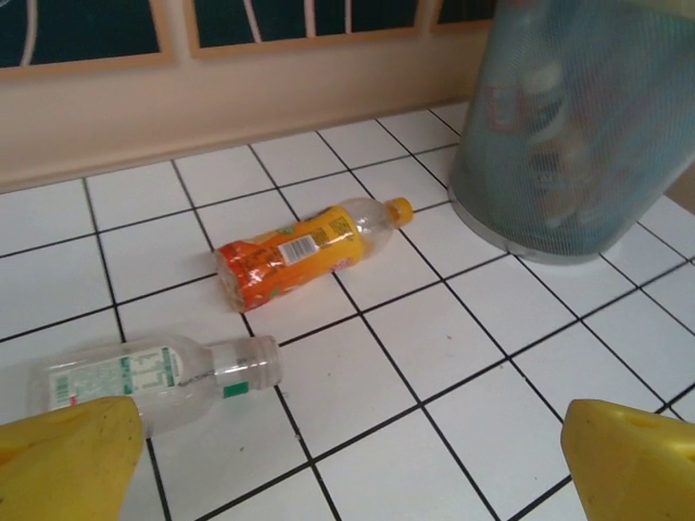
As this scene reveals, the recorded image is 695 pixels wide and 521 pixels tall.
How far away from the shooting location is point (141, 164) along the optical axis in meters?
0.52

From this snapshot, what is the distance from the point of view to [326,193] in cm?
51.8

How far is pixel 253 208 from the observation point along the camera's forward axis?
1.598 ft

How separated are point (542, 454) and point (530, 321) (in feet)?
0.43

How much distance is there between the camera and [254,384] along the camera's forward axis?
0.32 m

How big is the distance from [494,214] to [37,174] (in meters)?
0.53

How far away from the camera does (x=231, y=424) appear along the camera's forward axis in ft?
1.07

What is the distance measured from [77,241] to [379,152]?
37.8cm

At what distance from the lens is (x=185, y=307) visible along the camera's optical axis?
0.39 metres

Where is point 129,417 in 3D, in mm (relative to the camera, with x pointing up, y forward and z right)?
(-33, 91, -46)

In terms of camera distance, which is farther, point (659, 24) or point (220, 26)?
point (220, 26)

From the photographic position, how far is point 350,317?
402mm

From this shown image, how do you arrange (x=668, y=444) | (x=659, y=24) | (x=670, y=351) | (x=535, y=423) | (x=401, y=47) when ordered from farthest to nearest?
1. (x=401, y=47)
2. (x=670, y=351)
3. (x=535, y=423)
4. (x=659, y=24)
5. (x=668, y=444)

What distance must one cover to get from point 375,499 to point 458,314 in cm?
18.9

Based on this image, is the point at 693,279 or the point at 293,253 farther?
the point at 693,279

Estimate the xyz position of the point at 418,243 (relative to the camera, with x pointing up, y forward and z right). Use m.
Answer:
(0.021, 0.479, 0.081)

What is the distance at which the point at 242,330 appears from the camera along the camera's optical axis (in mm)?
381
